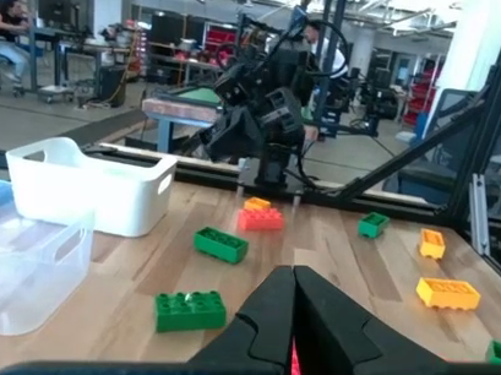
The green block located at [188, 310] is approximately 1.3 inches in width.
